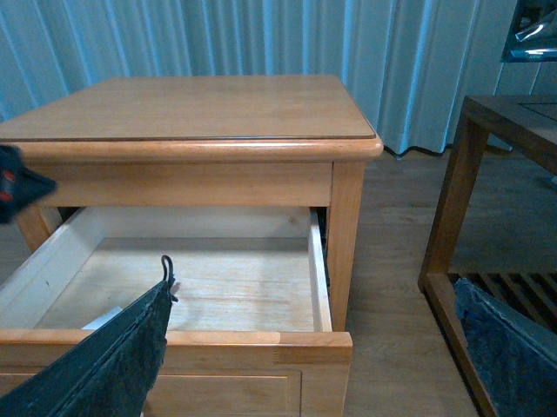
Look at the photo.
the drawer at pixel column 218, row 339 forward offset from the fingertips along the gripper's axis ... 4.0 in
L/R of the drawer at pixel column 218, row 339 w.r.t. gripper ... Left
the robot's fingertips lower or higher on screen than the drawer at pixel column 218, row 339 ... Higher
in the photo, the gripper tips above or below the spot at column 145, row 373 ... Above
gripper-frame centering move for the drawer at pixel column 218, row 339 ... Left: 2.1 in / down: 5.6 in
